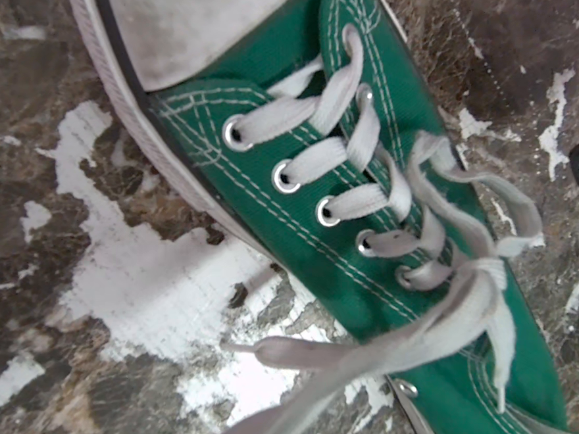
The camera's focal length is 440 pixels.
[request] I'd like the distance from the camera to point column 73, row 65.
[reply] 0.147m
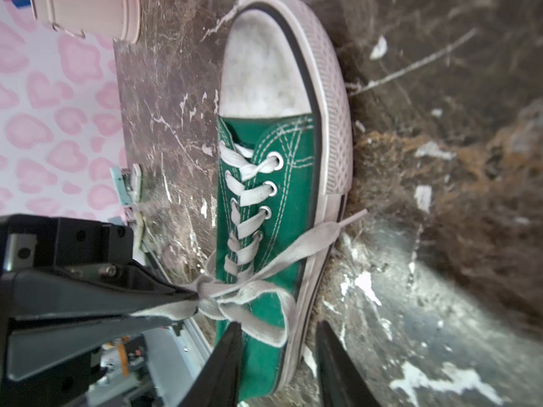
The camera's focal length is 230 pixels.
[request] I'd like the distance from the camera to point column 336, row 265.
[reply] 0.145m
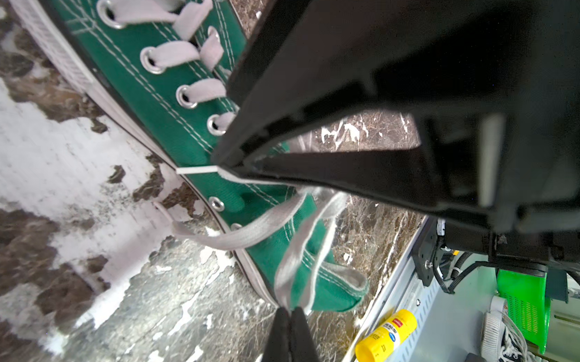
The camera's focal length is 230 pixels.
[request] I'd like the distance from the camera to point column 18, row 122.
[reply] 0.099m
